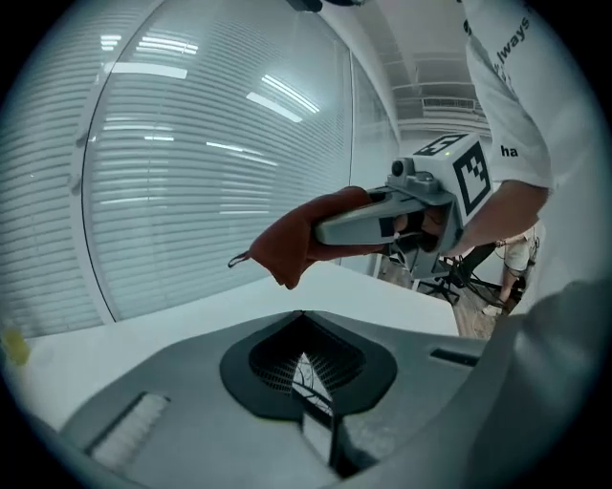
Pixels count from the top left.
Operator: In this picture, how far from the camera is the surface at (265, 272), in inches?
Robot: The camera is 20.0 inches from the surface at (265, 272).
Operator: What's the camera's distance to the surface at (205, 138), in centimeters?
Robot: 28.2 centimeters or so.
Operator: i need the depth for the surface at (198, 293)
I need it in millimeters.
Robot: About 347 millimeters from the camera.
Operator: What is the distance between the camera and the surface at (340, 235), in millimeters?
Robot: Close to 135 millimeters.
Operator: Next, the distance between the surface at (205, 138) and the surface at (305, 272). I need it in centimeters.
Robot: Estimated: 53.5 centimeters.
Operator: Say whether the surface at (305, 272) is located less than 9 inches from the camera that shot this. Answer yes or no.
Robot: No
